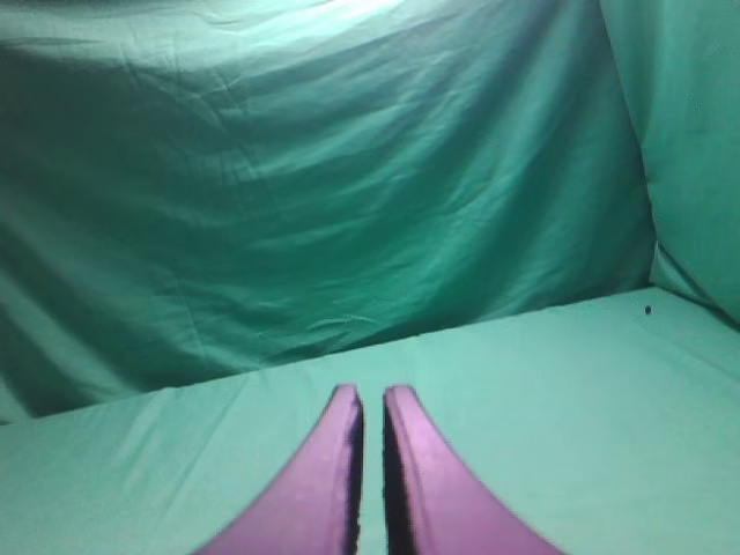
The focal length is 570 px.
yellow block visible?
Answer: No.
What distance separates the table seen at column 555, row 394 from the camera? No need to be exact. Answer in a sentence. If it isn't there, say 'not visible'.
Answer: It's 0.55m away.
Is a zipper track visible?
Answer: No.
